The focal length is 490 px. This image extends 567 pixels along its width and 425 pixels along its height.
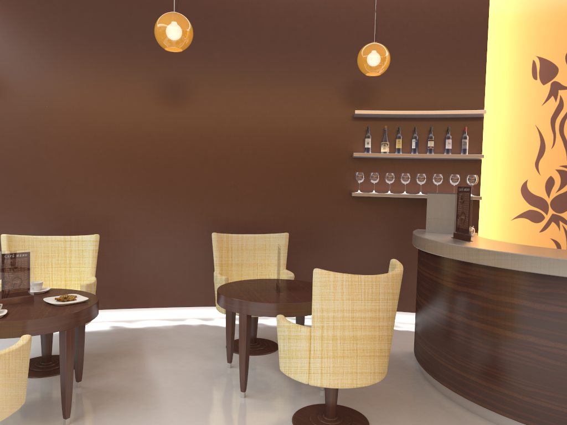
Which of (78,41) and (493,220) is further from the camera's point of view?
(493,220)

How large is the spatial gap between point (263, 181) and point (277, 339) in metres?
1.74

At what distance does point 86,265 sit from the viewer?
4.05 metres

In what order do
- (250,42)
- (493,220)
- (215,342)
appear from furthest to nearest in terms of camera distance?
(493,220) → (250,42) → (215,342)

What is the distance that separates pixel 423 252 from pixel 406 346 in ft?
3.86

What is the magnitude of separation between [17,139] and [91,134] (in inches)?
26.7

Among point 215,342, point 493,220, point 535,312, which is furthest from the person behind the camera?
point 493,220

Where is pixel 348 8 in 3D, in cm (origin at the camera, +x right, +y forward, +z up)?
(71, 536, 223)

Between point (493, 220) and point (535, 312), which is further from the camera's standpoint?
point (493, 220)

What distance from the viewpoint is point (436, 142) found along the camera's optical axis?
209 inches

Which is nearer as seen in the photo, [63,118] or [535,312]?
[535,312]

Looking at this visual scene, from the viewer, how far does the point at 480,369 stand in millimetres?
3137

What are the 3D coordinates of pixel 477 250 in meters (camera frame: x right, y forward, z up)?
(1.22, 3.10, -0.24)

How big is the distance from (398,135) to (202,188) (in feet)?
7.17

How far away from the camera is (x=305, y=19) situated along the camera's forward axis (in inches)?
211

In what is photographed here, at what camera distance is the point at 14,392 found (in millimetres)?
2291

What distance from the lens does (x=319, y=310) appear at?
265 centimetres

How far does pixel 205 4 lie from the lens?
5.25m

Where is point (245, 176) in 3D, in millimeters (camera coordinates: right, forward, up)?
(-418, 5414, 400)

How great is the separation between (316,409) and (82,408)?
1.50 m

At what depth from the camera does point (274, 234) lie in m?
4.70

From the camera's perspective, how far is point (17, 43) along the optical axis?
15.7 ft

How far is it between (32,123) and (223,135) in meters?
1.90
